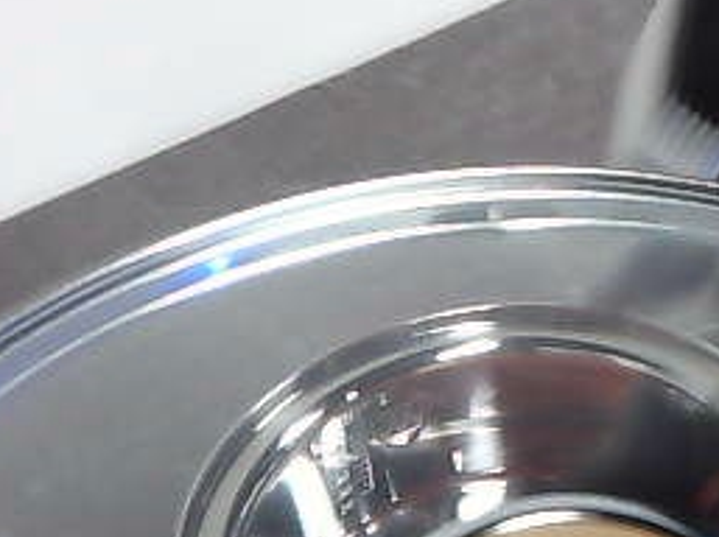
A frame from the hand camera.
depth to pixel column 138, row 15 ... 85.5 cm.
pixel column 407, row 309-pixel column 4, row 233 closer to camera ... Pixel column 407, row 309.
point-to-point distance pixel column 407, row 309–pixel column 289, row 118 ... 75.7 cm.
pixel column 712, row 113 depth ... 30.2 cm.
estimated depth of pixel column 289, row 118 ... 93.2 cm.
